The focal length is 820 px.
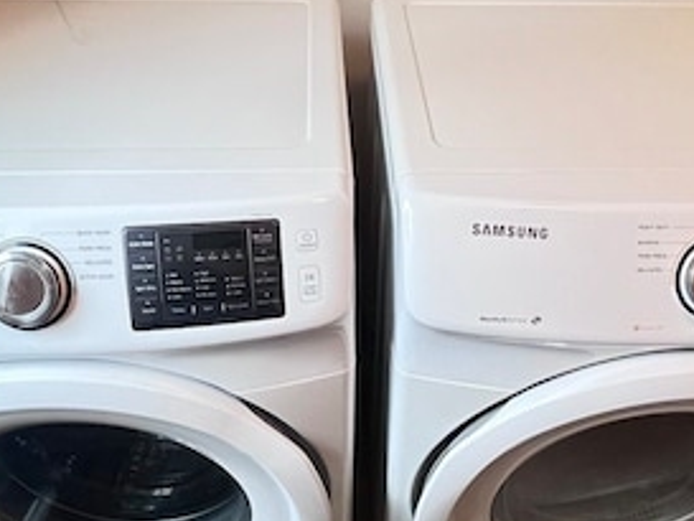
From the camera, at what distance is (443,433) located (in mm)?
880

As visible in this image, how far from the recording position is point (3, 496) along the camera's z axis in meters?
1.06

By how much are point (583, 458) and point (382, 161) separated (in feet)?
1.64

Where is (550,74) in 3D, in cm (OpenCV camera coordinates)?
(25, -23, 102)

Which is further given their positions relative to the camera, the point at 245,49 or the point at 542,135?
the point at 245,49

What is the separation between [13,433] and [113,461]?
14 cm

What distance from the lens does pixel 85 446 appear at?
108cm

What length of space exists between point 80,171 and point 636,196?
0.53 metres

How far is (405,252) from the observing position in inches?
30.2

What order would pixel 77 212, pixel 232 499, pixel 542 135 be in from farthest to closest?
1. pixel 232 499
2. pixel 542 135
3. pixel 77 212

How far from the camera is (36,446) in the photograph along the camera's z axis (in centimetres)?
106

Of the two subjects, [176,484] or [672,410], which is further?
[176,484]

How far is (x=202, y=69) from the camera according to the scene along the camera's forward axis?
1.02 m

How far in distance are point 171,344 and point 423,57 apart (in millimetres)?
527

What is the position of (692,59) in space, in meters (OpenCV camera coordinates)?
(0.45, -0.26, 1.07)

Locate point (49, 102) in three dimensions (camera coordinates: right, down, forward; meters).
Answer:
(-0.33, -0.17, 0.94)

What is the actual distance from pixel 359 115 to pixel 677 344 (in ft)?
2.79

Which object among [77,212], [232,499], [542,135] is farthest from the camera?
[232,499]

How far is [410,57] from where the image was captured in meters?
1.06

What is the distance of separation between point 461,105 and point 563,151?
147mm

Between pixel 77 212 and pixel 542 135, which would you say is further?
pixel 542 135

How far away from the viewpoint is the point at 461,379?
2.72ft

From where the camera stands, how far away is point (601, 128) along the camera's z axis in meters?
0.90
